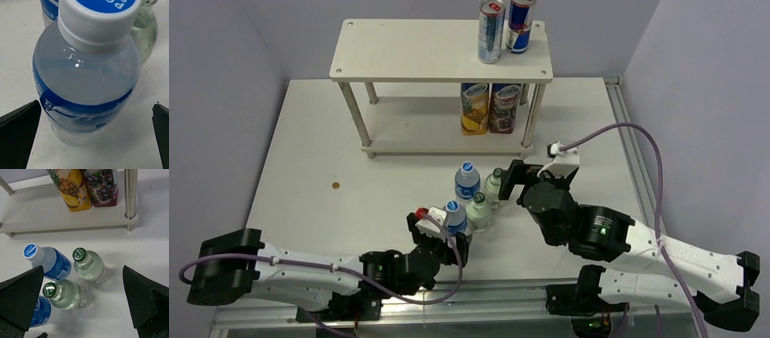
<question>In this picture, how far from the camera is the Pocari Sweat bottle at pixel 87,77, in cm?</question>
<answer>9.0 centimeters</answer>
